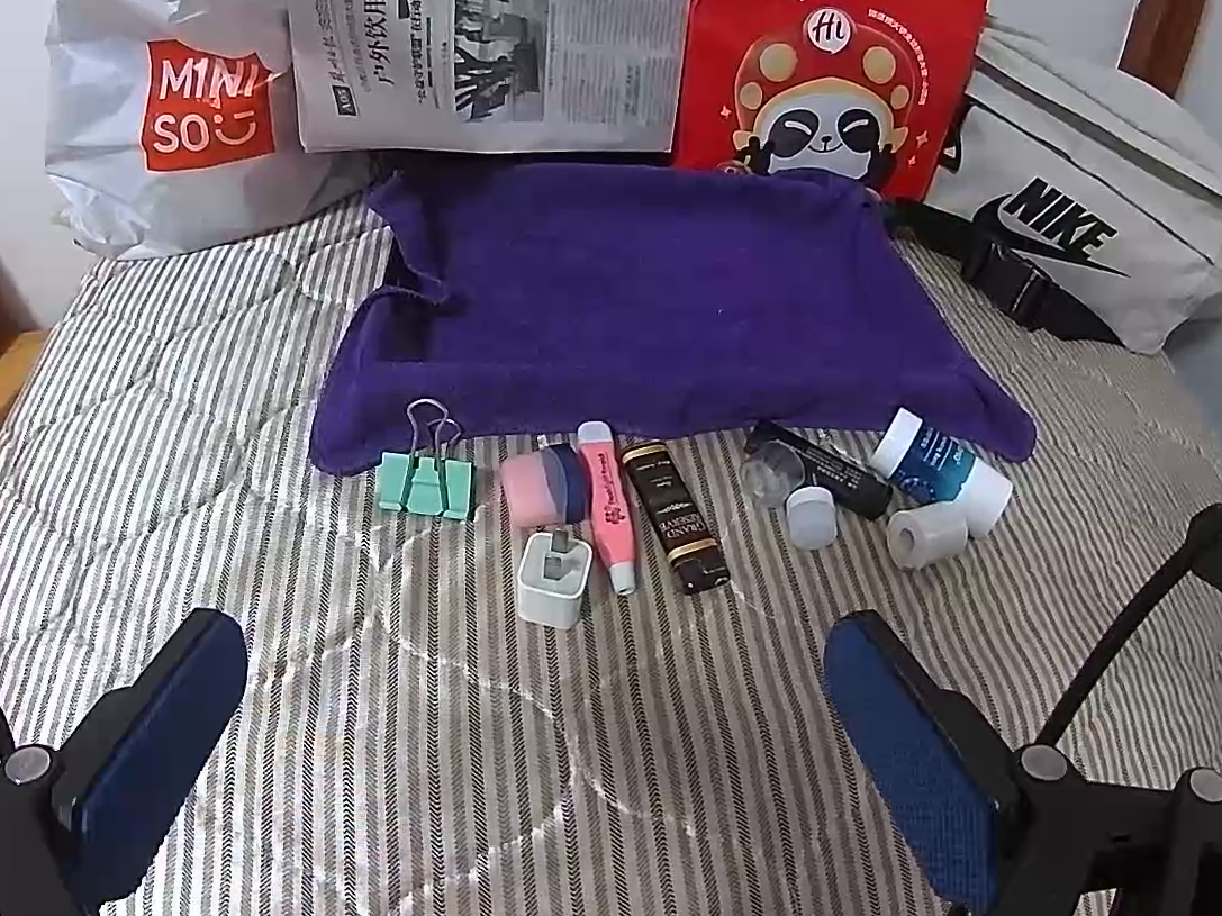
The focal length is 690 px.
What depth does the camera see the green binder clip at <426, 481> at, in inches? 11.9
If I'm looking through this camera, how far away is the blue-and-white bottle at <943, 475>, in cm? 29.3
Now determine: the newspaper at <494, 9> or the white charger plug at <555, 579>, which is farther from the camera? newspaper
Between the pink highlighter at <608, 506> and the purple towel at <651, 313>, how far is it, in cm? 14.6
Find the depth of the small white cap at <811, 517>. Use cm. 29.1
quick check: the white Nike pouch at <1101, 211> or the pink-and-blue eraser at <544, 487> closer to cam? pink-and-blue eraser
